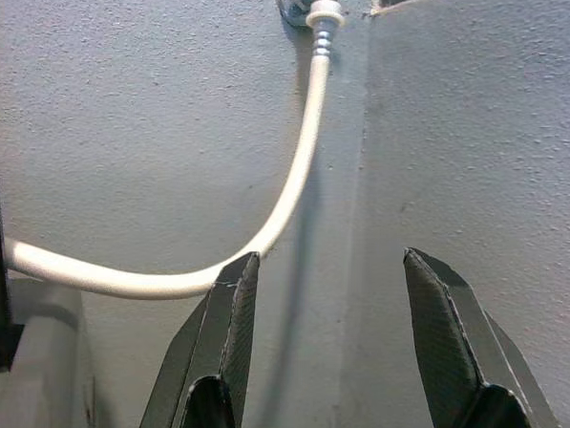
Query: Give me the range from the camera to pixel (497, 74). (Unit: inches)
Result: 12.7
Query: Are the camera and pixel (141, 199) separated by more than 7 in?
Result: yes
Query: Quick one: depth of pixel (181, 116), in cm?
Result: 39.4
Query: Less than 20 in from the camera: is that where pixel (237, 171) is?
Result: yes
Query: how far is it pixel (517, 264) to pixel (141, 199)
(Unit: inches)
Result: 13.7
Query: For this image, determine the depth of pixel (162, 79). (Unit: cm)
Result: 38.0
